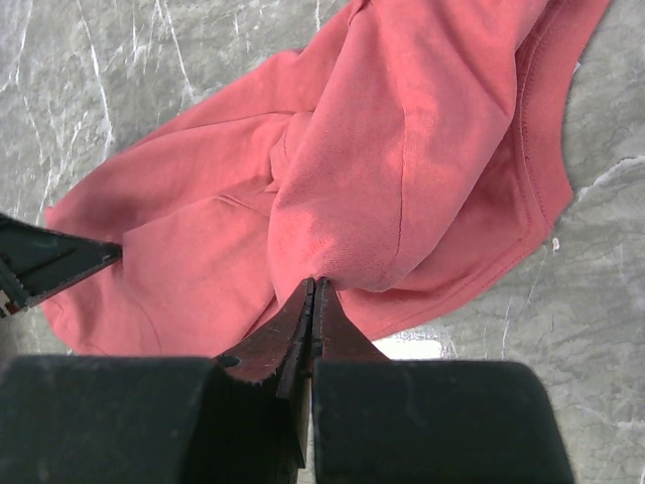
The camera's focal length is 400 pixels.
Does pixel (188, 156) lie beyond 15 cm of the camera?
Yes

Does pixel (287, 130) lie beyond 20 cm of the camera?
Yes

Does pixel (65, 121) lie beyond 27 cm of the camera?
Yes

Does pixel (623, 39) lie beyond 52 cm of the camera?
No

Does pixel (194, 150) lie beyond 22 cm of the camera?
Yes

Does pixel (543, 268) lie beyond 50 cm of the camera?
No

